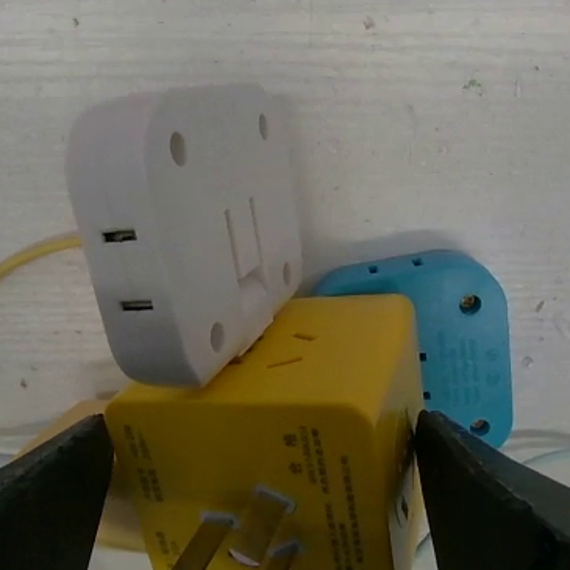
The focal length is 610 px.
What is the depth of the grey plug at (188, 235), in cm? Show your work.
Real size ≈ 5.2 cm
Edges: (167, 92), (210, 378)
Apparent size = √((210 − 167)² + (378 − 92)²) = 289 px
Depth = focal length × real size / apparent size = 610 × 5.2 / 289 = 11.0 cm
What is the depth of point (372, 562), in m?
0.122
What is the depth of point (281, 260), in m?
0.152
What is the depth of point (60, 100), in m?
0.161
